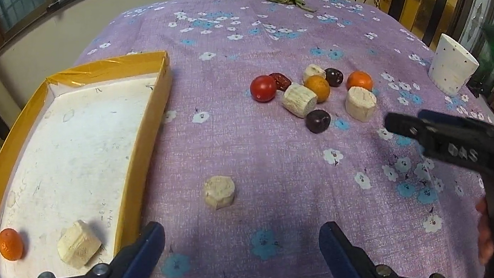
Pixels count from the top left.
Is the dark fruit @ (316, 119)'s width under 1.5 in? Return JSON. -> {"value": true}
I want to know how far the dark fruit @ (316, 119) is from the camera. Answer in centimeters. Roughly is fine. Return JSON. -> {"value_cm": 20}
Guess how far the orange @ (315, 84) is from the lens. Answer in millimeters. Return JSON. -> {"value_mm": 221}
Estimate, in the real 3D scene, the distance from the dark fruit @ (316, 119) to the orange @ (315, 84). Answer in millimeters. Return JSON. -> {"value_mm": 47}
